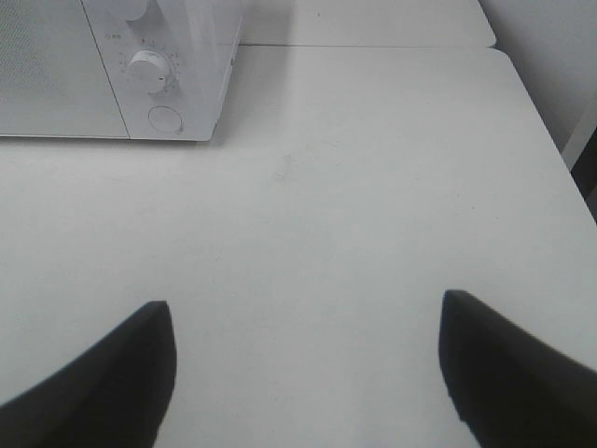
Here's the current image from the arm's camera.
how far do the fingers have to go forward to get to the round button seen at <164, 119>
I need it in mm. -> 408 mm more.
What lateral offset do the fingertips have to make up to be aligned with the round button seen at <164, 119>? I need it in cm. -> Roughly 13.6 cm to the left.
